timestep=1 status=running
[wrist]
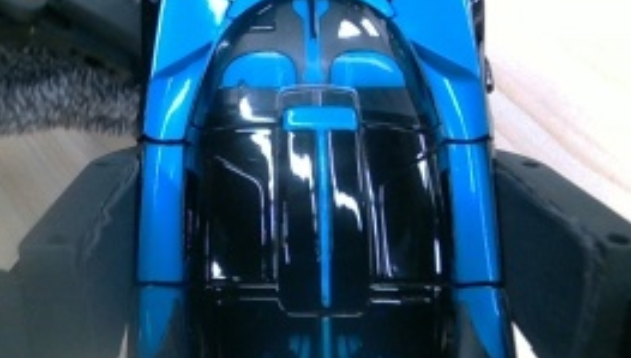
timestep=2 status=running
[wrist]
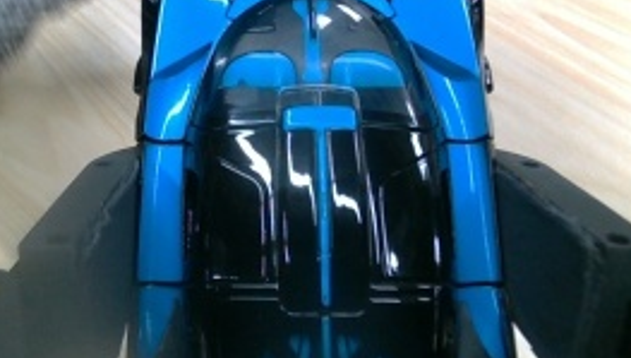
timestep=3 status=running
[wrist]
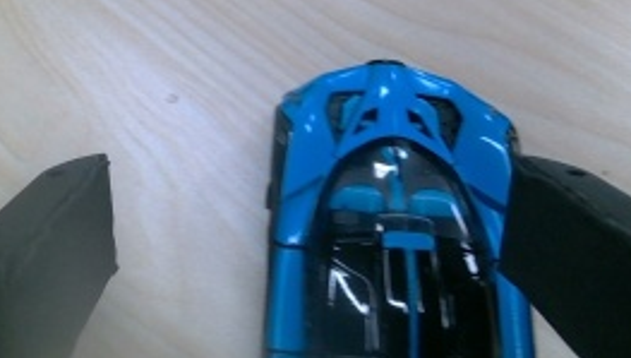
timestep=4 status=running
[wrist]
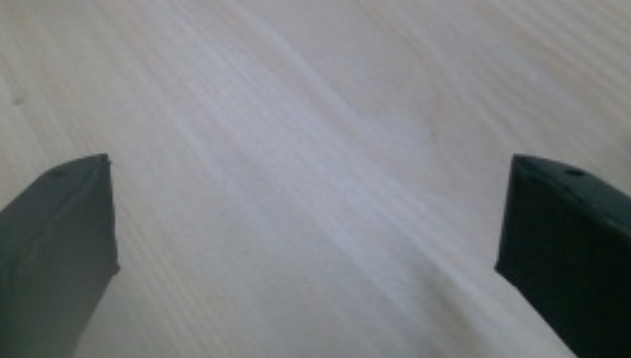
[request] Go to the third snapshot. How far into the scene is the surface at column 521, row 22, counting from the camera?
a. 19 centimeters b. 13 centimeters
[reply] a. 19 centimeters
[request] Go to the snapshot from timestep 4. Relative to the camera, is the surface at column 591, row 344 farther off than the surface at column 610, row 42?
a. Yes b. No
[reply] b. No
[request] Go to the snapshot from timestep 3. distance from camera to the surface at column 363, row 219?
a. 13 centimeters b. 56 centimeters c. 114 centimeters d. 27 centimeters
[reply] a. 13 centimeters
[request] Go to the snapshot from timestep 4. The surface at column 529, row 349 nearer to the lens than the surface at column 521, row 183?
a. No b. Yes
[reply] a. No
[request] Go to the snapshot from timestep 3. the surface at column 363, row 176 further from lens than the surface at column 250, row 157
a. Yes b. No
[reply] b. No
